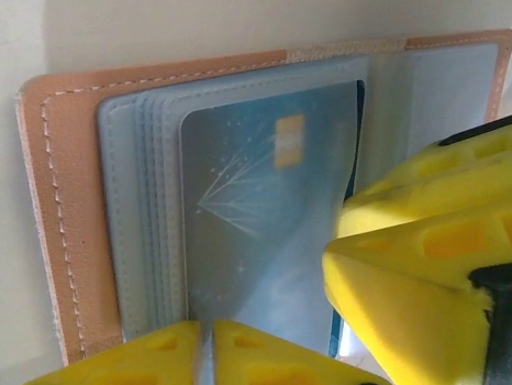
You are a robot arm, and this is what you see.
Question: Would swinging the camera right bring the tan holder at (69, 237) closer to the middle of the image?
Answer: No.

Question: If the tan holder at (69, 237) were pushed directly toward the centre of the photo, which way would it move in the image, left or right?
Answer: Right.

